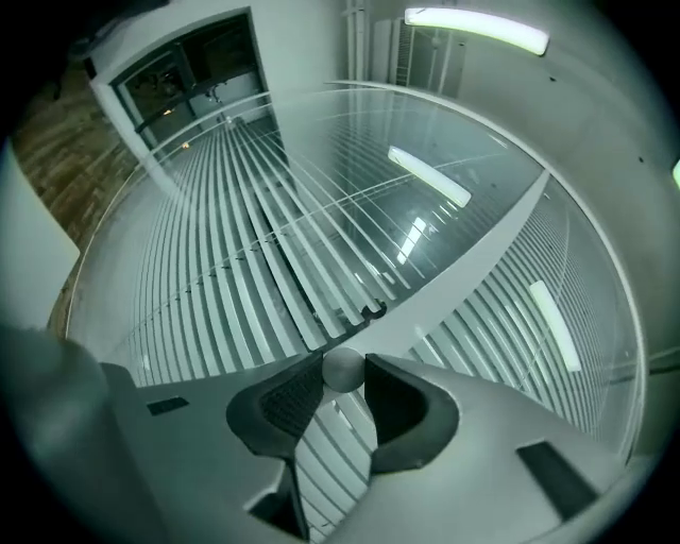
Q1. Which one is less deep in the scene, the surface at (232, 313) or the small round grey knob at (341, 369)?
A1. I'd say the small round grey knob at (341, 369).

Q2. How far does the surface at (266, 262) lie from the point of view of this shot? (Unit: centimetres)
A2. I'd estimate 18.8 cm.

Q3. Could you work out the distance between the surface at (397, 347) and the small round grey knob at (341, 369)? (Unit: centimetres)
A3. I get 4.4 cm.

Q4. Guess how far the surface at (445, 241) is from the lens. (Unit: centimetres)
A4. I'd estimate 19.0 cm.

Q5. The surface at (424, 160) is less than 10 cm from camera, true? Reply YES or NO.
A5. NO.

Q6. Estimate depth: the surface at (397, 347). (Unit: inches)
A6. Depth: 4.3 in.

